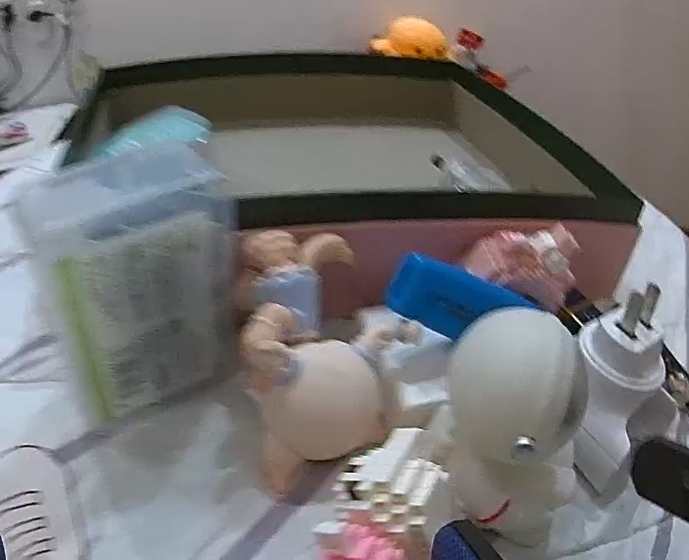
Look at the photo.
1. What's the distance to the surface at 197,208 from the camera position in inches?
~5.4 inches
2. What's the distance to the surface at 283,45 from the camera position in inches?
~51.4 inches
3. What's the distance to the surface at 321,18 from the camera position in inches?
~50.4 inches
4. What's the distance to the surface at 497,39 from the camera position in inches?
~55.0 inches
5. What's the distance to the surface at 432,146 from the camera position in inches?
~15.1 inches
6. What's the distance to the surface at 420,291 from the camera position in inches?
~6.8 inches
